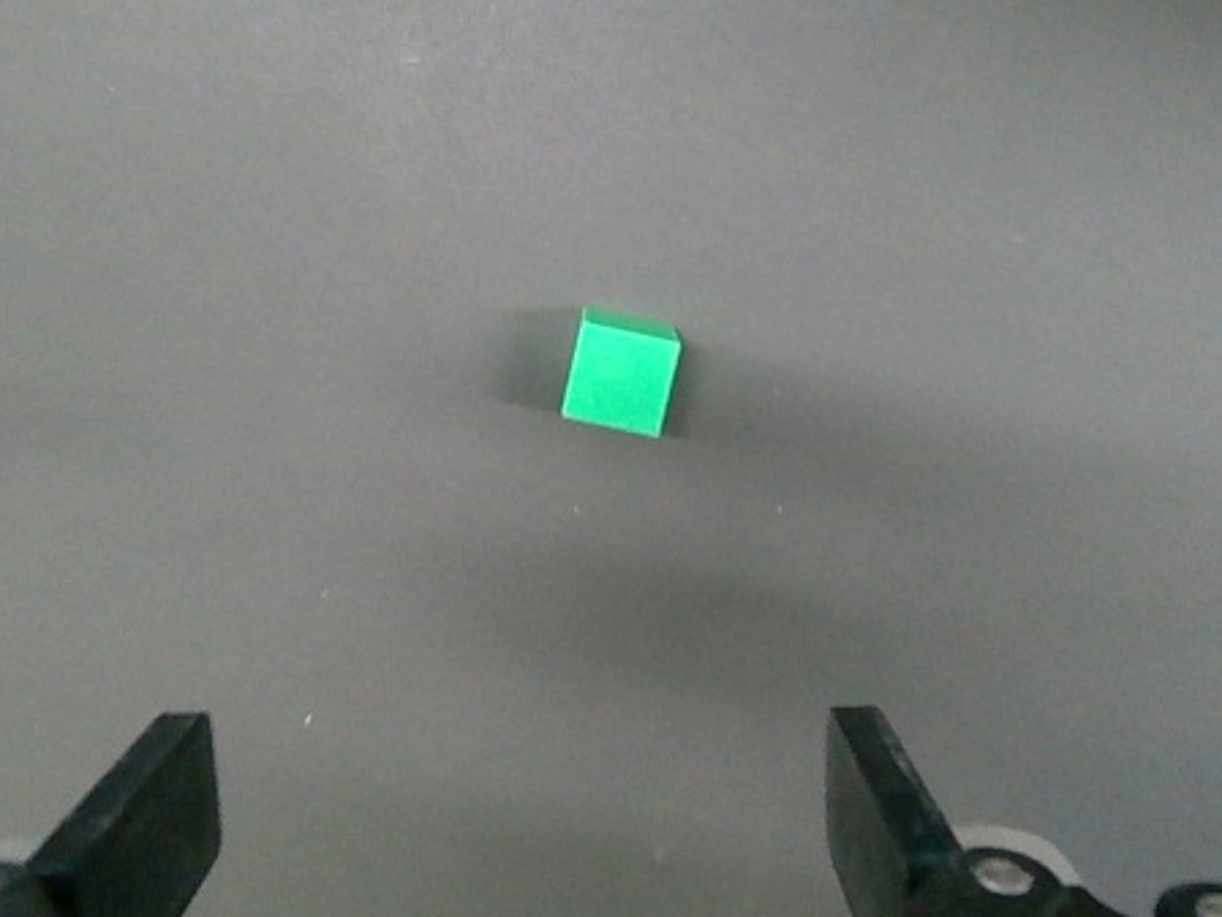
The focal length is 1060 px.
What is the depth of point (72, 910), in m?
0.11
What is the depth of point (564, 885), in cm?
44.8
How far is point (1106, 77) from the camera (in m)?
0.38
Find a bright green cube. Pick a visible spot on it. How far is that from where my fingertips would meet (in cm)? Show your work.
Where the fingertips would meet: at (524, 780), depth ≈ 16.4 cm
Bright green cube: at (627, 355), depth ≈ 36.9 cm
Ahead = object depth - fingertip depth = 36.9 - 16.4 = 20.5 cm
Right of the fingertips ≈ 2.3 cm
Down from the fingertips ≈ -7.2 cm
Straight-line distance = √(ahead² + right² + down²) = √(20.5² + 2.3² + (-7.2)²) = 21.8 cm
